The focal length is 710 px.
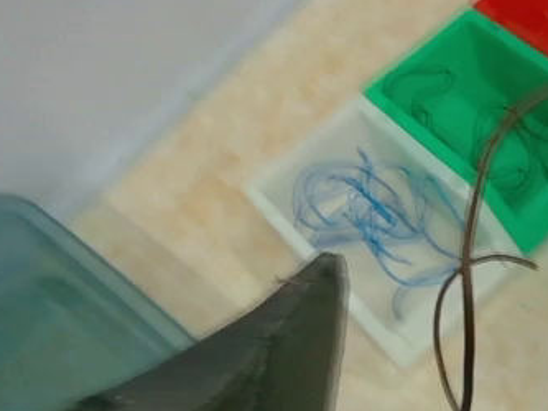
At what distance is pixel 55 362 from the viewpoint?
0.646m

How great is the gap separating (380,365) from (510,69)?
10.11 inches

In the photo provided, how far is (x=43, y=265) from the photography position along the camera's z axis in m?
0.696

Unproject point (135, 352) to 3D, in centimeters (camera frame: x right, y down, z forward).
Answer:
(-10.6, 11.8, 62.0)

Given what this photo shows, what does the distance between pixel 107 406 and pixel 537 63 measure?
50.6cm

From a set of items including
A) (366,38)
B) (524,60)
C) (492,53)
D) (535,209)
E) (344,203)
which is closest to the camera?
(535,209)

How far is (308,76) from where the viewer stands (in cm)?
71.0

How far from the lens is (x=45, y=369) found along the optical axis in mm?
647

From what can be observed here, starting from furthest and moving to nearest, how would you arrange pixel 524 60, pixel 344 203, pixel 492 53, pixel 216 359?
pixel 344 203, pixel 492 53, pixel 524 60, pixel 216 359

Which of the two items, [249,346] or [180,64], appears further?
[180,64]

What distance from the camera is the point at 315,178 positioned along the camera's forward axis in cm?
58.0

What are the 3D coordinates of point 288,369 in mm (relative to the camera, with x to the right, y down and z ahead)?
(2, 23, 101)

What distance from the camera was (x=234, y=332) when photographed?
10.5 cm

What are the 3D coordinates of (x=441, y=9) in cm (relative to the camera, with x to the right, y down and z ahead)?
(16.6, -19.7, 68.9)

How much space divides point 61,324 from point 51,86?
205mm

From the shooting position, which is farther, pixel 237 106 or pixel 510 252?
pixel 237 106

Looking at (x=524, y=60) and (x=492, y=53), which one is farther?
(x=492, y=53)

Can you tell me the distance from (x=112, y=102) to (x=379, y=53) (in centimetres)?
25.5

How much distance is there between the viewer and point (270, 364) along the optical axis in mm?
94

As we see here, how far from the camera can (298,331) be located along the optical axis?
10.8 cm

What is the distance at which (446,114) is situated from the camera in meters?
0.617

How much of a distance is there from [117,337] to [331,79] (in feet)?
0.978

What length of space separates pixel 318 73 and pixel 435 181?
23.8 centimetres
